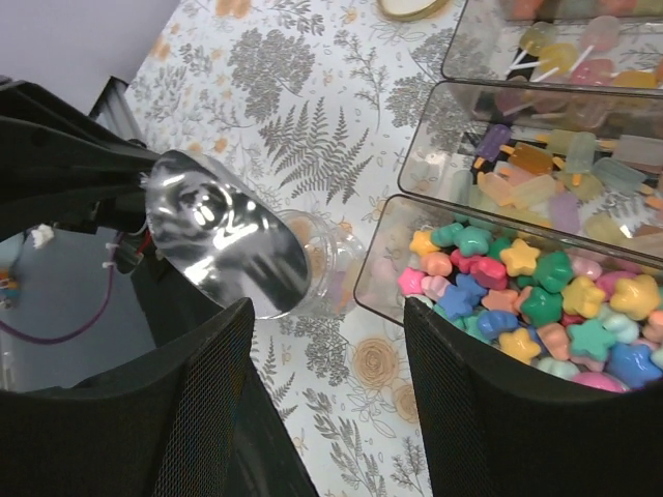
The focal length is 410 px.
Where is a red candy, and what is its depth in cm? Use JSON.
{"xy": [489, 271], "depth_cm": 25.3}
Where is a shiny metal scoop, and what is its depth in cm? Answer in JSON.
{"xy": [212, 228], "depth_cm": 19.6}
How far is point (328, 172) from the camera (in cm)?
38.5
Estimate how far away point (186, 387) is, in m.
0.081
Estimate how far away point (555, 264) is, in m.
0.228
